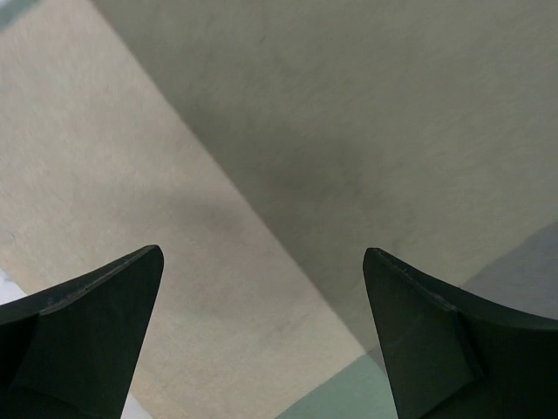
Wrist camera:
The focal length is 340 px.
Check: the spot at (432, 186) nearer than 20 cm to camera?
nope

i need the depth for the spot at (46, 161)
20.9 cm

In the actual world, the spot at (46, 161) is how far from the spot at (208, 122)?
10.3 cm

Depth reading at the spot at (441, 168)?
24.3 cm

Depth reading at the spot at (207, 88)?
21.3 cm

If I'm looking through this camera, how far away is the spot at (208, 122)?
21.7 cm

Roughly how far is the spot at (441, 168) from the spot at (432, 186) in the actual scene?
1.4 cm

